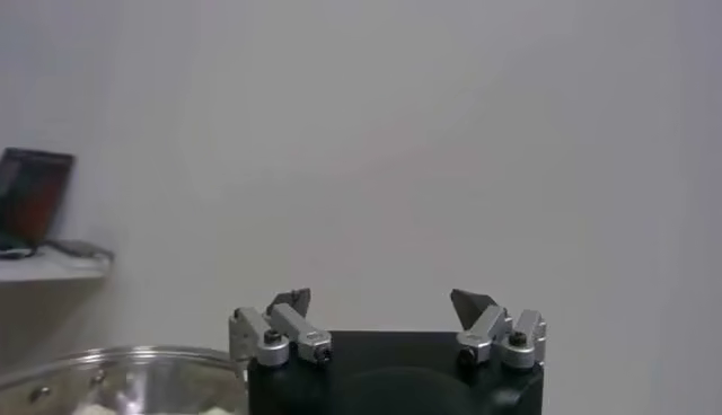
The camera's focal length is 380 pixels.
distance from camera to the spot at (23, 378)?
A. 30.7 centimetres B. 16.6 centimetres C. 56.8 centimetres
A
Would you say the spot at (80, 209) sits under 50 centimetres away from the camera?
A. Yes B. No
B
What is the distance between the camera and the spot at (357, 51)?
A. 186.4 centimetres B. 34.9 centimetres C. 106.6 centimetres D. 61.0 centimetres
D
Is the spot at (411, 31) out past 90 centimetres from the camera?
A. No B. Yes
A
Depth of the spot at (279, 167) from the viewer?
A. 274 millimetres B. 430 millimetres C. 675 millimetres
C
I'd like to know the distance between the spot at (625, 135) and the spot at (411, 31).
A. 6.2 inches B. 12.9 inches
B
